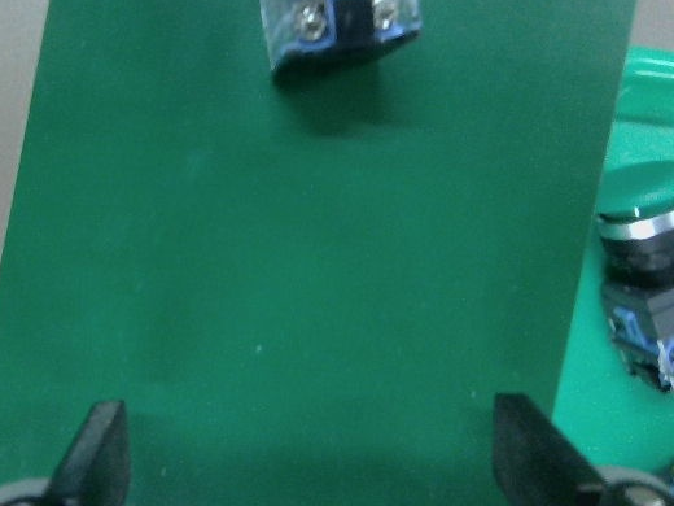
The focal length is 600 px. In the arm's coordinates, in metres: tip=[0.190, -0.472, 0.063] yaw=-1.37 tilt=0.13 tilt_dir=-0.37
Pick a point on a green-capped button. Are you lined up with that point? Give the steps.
Green-capped button: pixel (638, 191)
Going straight down, the gripper lands at: (306, 411)
Error right in the image ~ 0.138 m
Error up in the image ~ 0.057 m
Image right, in the arm's axes = (cos(yaw), sin(yaw)) = (cos(-1.37), sin(-1.37)) = (0.199, -0.980)
Image up, in the arm's axes = (-sin(yaw), cos(yaw)) = (0.980, 0.199)
Move = error right * image right + error up * image up = 0.138 * (0.199, -0.980) + 0.057 * (0.980, 0.199) = (0.083, -0.124) m
Target = tip + move = (0.190, -0.472) + (0.083, -0.124) = (0.273, -0.596) m
Length of the move = sqrt(0.083**2 + (-0.124)**2) = 0.149 m
Lined up (within 0.02 m)? 0.149 >= 0.02, so no
